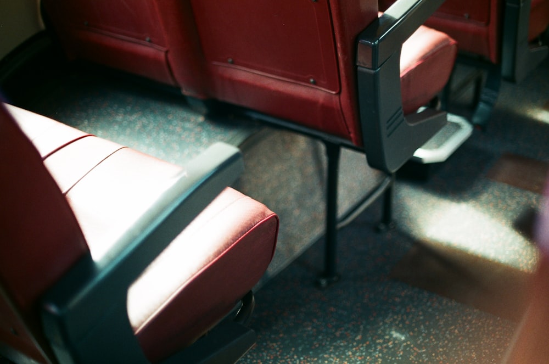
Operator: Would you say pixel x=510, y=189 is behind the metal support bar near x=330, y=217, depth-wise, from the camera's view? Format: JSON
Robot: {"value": true}
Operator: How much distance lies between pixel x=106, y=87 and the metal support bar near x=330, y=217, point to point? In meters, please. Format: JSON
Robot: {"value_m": 0.57}
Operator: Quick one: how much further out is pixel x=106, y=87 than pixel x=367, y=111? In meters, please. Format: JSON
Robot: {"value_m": 0.48}
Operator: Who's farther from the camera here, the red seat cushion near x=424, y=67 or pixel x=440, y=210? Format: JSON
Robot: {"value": "pixel x=440, y=210"}
